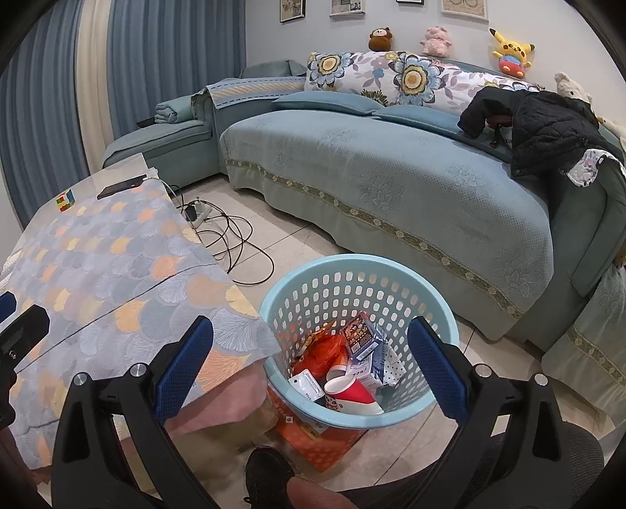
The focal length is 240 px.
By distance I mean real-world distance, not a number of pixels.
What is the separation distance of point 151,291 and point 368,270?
32.7 centimetres

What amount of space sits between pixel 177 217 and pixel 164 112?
155.0 cm

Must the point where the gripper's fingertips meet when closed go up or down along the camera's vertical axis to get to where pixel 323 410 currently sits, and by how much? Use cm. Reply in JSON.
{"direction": "down", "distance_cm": 12.1}

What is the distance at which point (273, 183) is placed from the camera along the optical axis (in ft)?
3.327

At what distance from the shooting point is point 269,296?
32.6cm

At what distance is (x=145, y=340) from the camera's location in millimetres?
188

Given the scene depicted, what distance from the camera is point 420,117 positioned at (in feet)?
2.586

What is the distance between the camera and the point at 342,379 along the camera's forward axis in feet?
1.082

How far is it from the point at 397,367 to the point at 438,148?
628mm

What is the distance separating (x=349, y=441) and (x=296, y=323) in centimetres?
27.2

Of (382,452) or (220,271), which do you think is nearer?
(220,271)

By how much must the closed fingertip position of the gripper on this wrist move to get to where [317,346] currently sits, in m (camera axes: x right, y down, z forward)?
(0.007, 0.128, 0.281)

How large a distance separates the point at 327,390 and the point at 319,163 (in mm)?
691

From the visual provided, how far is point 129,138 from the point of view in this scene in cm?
117.7

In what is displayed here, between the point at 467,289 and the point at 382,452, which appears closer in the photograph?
the point at 382,452

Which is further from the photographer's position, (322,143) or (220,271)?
(322,143)

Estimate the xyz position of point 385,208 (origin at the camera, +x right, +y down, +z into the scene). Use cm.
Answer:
(21.4, -13.6, 68.4)

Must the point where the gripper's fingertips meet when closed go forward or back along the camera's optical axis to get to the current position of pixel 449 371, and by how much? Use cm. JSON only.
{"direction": "back", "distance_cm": 6.1}

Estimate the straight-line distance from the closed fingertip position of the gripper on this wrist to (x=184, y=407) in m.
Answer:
0.141

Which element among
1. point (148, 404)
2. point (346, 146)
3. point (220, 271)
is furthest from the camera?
point (346, 146)

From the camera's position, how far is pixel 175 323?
0.683 ft

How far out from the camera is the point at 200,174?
1381 mm

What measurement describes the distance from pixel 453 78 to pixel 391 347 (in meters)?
1.130

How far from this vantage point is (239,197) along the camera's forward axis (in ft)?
4.224

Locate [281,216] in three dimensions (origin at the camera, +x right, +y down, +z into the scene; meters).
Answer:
(-0.148, -0.177, 1.123)

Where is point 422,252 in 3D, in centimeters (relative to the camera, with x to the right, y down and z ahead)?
(32.3, -0.6, 66.1)

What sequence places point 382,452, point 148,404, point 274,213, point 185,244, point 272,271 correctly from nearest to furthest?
point 148,404 < point 185,244 < point 382,452 < point 272,271 < point 274,213
